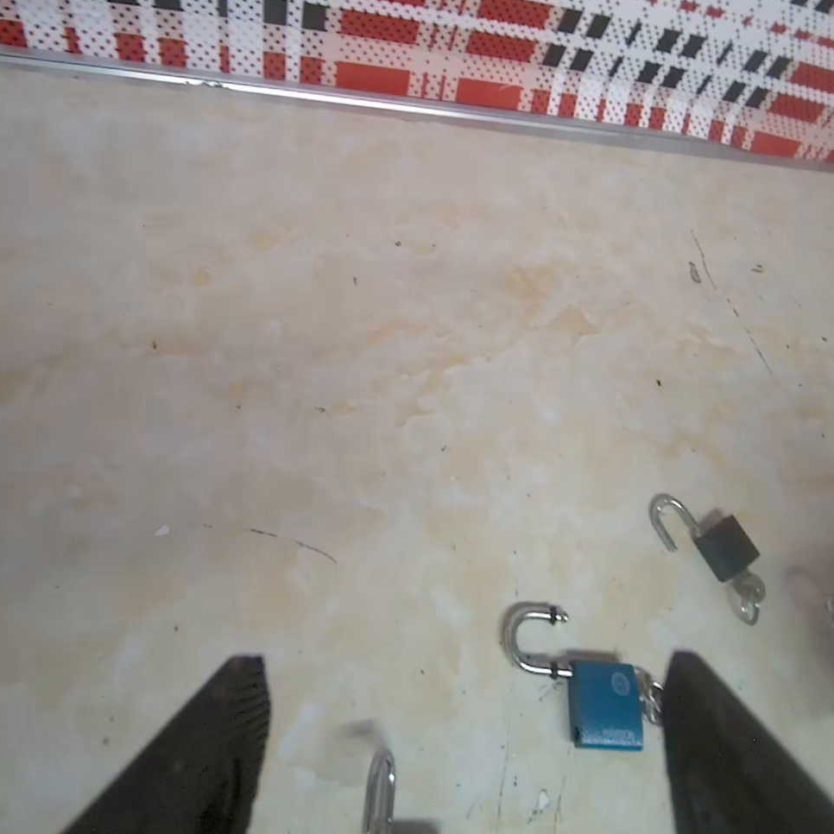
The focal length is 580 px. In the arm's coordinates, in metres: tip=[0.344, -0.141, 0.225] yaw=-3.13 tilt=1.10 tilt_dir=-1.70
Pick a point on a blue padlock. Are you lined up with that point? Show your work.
Blue padlock: pixel (614, 693)
Where the gripper would land if lowered vertically: (327, 765)
Error right in the picture: about 0.141 m
Error up in the picture: about 0.028 m
Picture right, in the arm's axes = (cos(yaw), sin(yaw)) = (cos(-3.13), sin(-3.13)) = (-1.000, -0.012)
Picture up, in the arm's axes = (-sin(yaw), cos(yaw)) = (0.012, -1.000)
Move = error right * picture right + error up * picture up = 0.141 * (-1.000, -0.012) + 0.028 * (0.012, -1.000) = (-0.141, -0.030) m
New position = tip + move = (0.344, -0.141) + (-0.141, -0.030) = (0.203, -0.171) m
Length of the move = sqrt((-0.141)^2 + (-0.030)^2) = 0.144 m
Lined up (within 0.02 m)? 0.144 >= 0.02, so no
